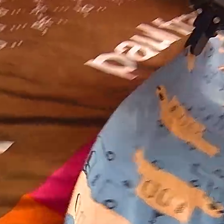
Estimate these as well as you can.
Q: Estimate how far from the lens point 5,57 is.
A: 39.6 centimeters
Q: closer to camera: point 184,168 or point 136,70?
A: Point 184,168
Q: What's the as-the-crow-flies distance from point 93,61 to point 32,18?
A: 17.5 centimeters
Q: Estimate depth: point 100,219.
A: 21.4 centimeters
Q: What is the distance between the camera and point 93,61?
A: 40.6 centimeters
